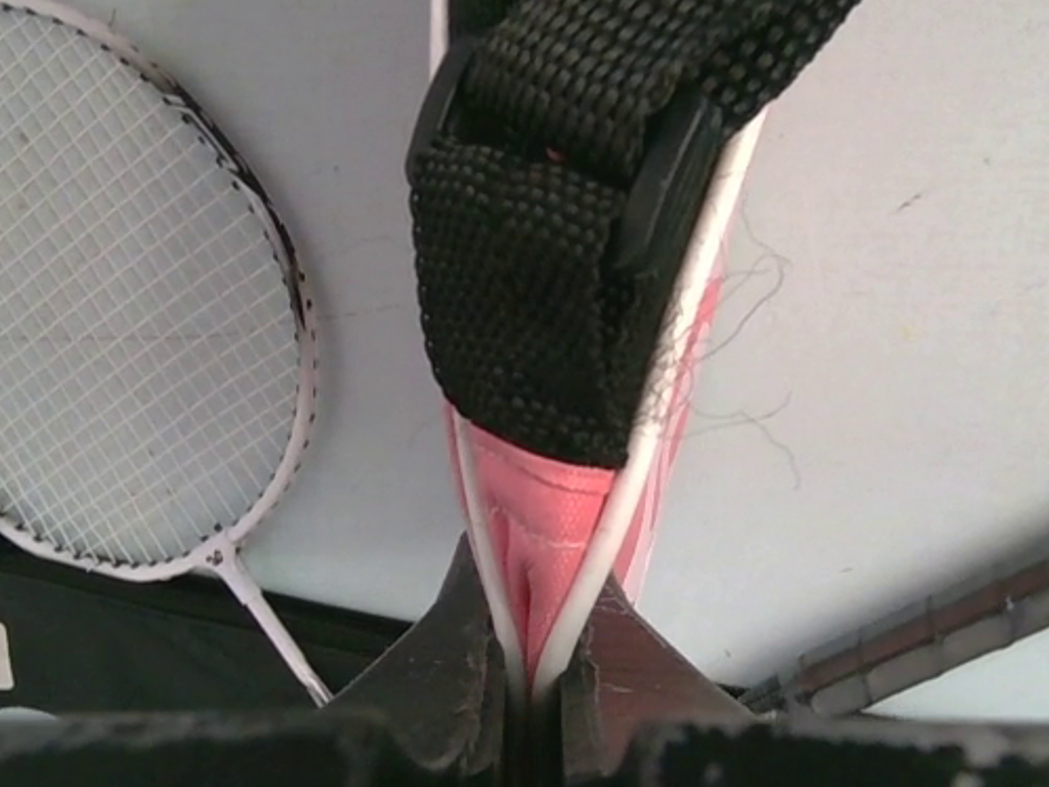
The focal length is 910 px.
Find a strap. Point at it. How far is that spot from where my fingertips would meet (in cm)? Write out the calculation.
Where the fingertips would meet: at (539, 547), depth ~ 14.9 cm
Strap: at (585, 110), depth ~ 7.8 cm
Ahead = object depth - fingertip depth = 7.8 - 14.9 = -7.1 cm
Right of the fingertips ~ 0.5 cm
Down from the fingertips ~ -4.6 cm
Distance = sqrt(ahead**2 + right**2 + down**2) = sqrt((-7.1)**2 + 0.5**2 + (-4.6)**2) = 8.5 cm
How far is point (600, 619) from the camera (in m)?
0.102
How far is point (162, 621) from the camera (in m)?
0.390
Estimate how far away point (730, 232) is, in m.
0.308
